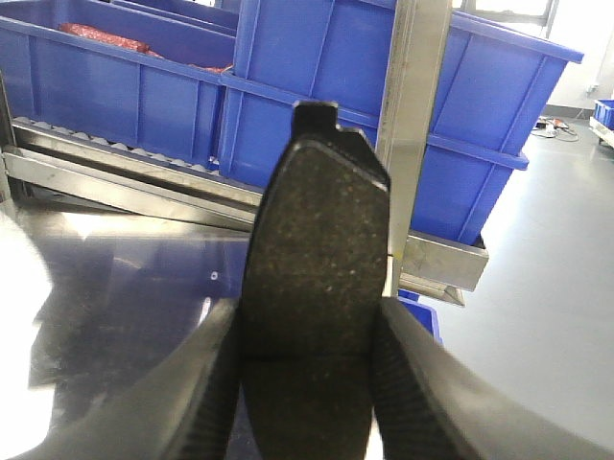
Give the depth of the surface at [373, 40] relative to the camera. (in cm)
65.9 centimeters
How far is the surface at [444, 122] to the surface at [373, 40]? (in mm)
155 millimeters
